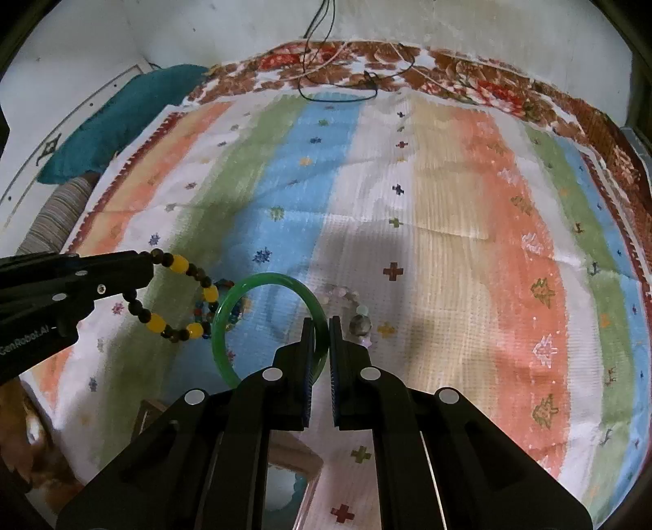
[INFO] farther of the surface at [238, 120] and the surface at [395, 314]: the surface at [238, 120]
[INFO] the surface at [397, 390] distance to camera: 71mm
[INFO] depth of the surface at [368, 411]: 68mm
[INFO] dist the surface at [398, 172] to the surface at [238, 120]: 378mm
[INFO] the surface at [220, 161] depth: 382mm
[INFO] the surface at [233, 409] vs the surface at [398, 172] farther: the surface at [398, 172]
